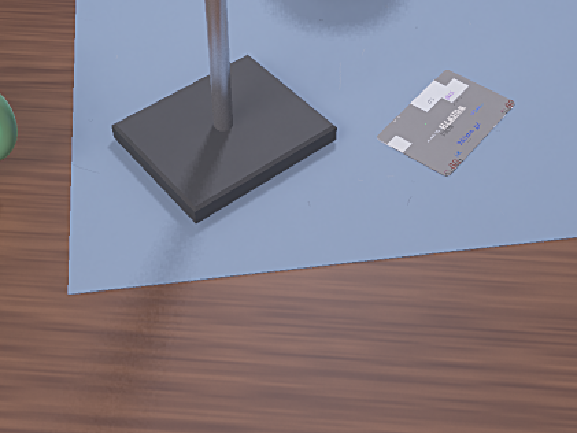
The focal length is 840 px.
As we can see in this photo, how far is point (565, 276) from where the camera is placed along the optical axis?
18.85 inches

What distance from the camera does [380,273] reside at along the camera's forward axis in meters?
0.48

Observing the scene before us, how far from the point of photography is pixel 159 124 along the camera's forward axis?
1.734 feet

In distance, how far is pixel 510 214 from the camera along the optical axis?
1.657 ft

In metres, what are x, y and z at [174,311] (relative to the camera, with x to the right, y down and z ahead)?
(-0.062, 0.052, 0.460)

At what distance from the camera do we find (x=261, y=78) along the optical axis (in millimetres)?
556

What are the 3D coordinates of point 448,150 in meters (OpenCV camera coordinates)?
(0.101, -0.042, 0.536)

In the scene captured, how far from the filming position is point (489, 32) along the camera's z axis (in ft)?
2.01

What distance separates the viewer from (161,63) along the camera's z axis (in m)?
0.59

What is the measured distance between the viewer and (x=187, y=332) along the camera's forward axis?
1.483 feet

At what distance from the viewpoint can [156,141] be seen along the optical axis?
519 millimetres
